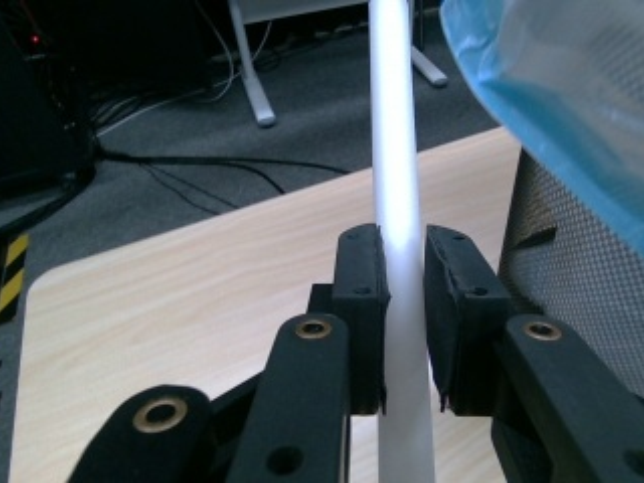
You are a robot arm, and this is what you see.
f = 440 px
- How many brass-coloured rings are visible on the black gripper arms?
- Three
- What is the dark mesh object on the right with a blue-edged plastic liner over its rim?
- A mesh bin or basket
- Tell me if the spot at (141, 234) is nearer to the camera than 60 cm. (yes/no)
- no
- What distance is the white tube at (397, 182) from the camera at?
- Roughly 11.9 cm from the viewpoint.
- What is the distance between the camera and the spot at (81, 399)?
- Maybe 33.1 cm.
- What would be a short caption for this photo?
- Gripper holding a long white rod
